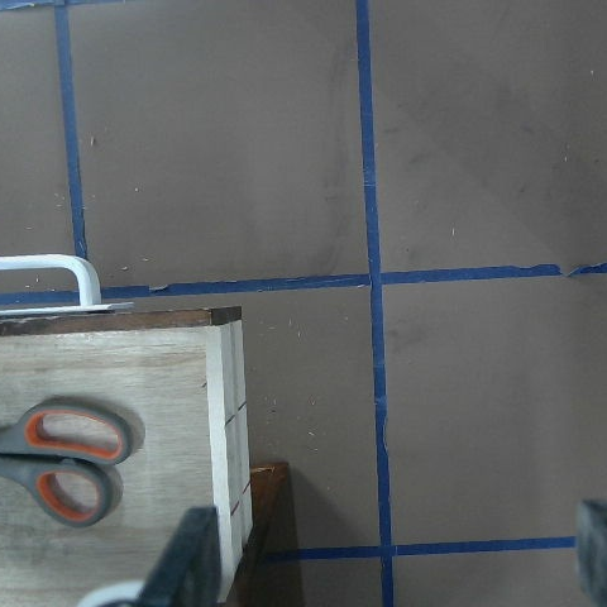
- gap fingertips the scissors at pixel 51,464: 11 inches
